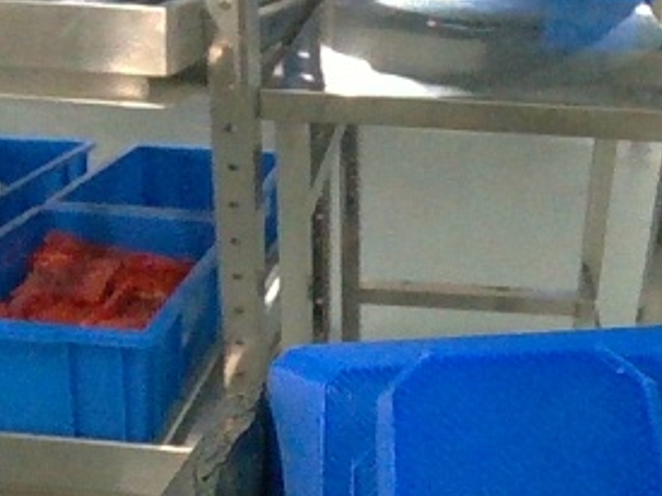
- the surface at <241, 261> range from camera: 1234mm
- more distant: the surface at <660, 362> or the surface at <215, 273>: The surface at <215, 273>
- the surface at <328, 453> camera distance: 79mm
- depth to the surface at <73, 234>: 1679mm
- the surface at <593, 345> depth from viewpoint: 82mm
- lens-to-surface at <335, 463> distance: 78mm
- the surface at <241, 261> → the surface at <335, 463> length: 1161mm
